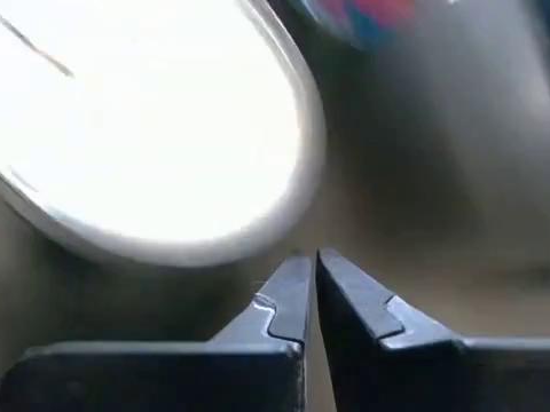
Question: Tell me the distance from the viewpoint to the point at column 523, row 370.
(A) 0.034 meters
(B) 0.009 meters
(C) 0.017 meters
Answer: A

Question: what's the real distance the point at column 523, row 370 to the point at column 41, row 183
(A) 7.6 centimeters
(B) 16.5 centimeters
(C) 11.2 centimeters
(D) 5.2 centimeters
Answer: C

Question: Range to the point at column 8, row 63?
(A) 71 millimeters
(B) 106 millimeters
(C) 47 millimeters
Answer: B

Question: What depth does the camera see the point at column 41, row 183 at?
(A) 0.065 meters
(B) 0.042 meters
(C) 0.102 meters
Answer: C

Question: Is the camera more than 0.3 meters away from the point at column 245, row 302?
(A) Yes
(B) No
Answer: B

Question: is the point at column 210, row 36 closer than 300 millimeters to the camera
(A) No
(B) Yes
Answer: B

